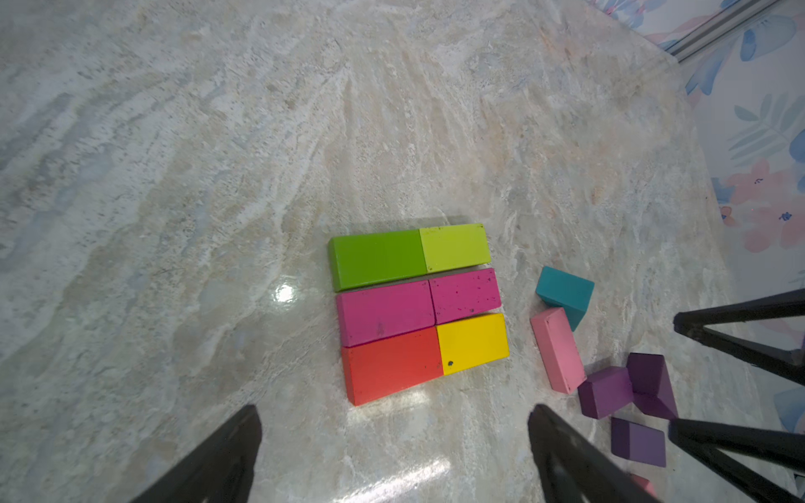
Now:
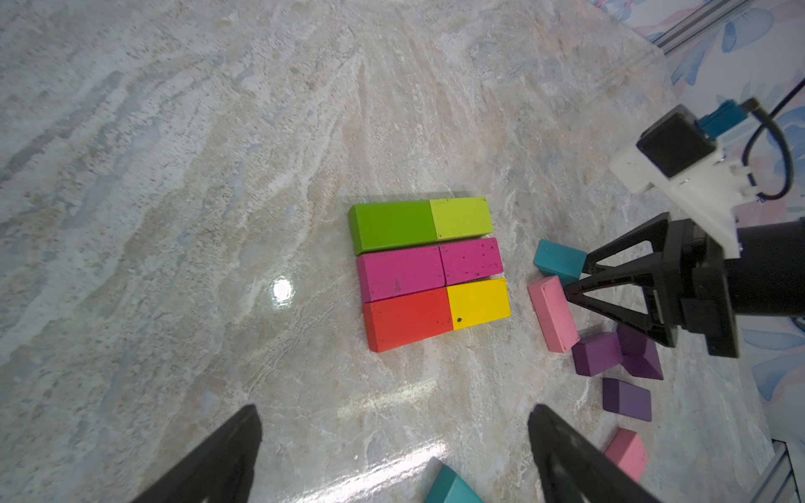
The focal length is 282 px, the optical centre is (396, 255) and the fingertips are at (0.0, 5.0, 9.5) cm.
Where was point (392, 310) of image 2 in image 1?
[374, 355]
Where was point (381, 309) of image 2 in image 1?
[360, 355]
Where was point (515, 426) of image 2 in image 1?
[512, 477]
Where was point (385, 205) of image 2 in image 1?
[369, 236]
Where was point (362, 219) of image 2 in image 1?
[342, 253]
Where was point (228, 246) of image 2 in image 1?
[187, 287]
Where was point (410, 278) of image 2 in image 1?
[395, 318]
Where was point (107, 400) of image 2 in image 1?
[32, 474]
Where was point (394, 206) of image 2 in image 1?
[379, 238]
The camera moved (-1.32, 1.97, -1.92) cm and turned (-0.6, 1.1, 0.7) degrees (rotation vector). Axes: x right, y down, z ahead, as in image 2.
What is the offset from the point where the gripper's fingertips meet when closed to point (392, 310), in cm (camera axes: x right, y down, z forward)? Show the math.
Match in image 1: (374, 355)
Lens distortion: small
Corrected for the turn = (374, 355) rotated by (0.6, -1.1, -0.7) degrees = (370, 352)
Shift in y = 352 - 310 = 42 px
Pixels from centre = 352 - 255 = 97 px
Depth = (focal length * move down - pixels from centre * move ahead) / shift = (282 * 1.97 - 97 * (-1.92)) / 42 = (555.54 - (-186.24)) / 42 = 741.78 / 42 = 17.7 cm
Right of the camera ≈ -0.2 cm
Down from the camera ≈ 3.2 cm
From the fingertips = (right, down, depth) - fingertips = (-0.2, 3.2, 17.7) - (0.0, 5.0, 9.5) = (-0.2, -1.8, 8.2) cm
Between the fingers? no
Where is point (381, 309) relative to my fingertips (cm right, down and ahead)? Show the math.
Match in image 1: (360, 355)
Lens distortion: small
Corrected for the turn = (360, 355) rotated by (0.6, -1.1, -0.7) degrees = (356, 352)
Shift in y = 352 - 309 = 43 px
Pixels from centre = 352 - 255 = 97 px
Depth = (focal length * move down - pixels from centre * move ahead) / shift = (282 * 1.97 - 97 * (-1.92)) / 43 = (555.54 - (-186.24)) / 43 = 741.78 / 43 = 17.3 cm
Right of the camera ≈ -0.9 cm
Down from the camera ≈ 3.1 cm
From the fingertips = (right, down, depth) - fingertips = (-0.9, 3.1, 17.3) - (0.0, 5.0, 9.5) = (-0.9, -1.9, 7.8) cm
Between the fingers? no
